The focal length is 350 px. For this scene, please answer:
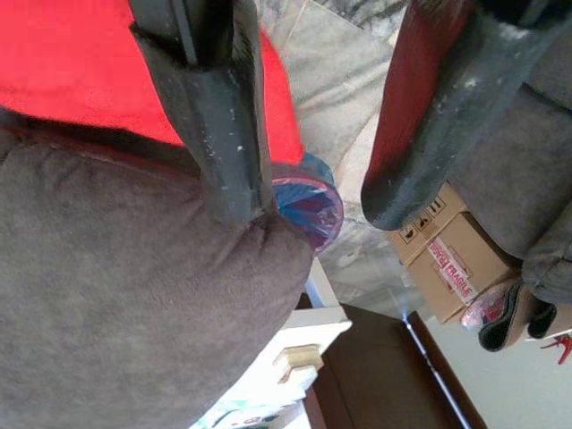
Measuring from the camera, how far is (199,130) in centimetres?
6.0

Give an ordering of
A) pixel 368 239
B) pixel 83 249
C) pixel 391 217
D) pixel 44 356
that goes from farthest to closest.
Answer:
pixel 368 239 → pixel 44 356 → pixel 83 249 → pixel 391 217

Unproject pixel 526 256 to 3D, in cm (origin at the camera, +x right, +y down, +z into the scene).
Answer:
(38.0, 6.6, 54.9)

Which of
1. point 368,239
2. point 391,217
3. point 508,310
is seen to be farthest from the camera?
point 368,239

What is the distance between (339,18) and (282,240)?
588 millimetres

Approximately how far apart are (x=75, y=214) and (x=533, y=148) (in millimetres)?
656

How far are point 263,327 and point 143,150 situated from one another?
0.163 meters

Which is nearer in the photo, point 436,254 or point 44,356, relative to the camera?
point 44,356

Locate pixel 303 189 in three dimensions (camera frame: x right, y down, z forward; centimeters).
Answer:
(3.1, -4.4, 61.4)

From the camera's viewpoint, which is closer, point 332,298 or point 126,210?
point 126,210

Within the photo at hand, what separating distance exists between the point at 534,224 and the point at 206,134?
64.3 centimetres

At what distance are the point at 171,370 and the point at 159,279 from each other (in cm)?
9.3

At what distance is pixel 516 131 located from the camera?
601 mm

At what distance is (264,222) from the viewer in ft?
0.866

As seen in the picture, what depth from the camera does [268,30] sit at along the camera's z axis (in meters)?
0.661

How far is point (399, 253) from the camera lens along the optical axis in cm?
99.1

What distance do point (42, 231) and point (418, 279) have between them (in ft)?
2.972

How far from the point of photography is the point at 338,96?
80.9 centimetres

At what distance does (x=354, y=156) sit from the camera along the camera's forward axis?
95.8cm

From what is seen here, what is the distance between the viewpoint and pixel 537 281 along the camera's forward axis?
1.749ft

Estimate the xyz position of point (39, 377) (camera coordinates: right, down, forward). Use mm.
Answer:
(-184, 122, 261)

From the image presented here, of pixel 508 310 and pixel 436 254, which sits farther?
pixel 436 254

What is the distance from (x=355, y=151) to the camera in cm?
94.5
